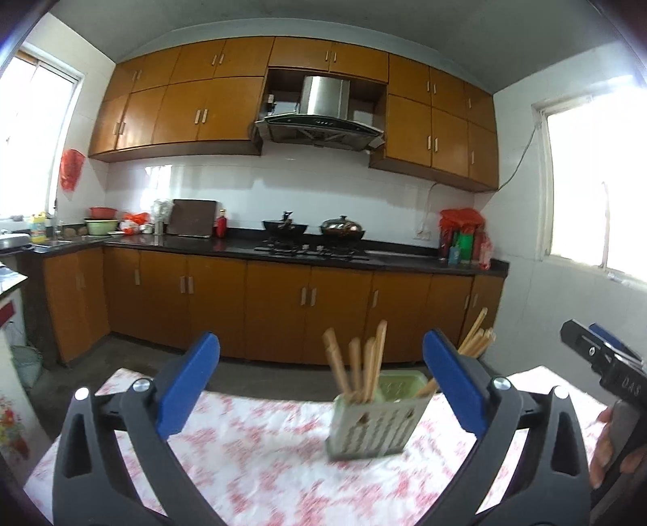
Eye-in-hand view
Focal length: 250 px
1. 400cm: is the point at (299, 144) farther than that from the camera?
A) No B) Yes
A) No
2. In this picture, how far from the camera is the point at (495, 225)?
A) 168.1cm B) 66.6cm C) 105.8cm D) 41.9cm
A) 168.1cm
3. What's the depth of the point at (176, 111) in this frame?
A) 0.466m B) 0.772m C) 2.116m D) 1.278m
D) 1.278m
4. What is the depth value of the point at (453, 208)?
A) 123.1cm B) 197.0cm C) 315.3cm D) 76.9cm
B) 197.0cm
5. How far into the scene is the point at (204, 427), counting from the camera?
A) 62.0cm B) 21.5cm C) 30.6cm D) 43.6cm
C) 30.6cm
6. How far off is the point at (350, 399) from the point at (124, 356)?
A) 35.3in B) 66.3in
B) 66.3in
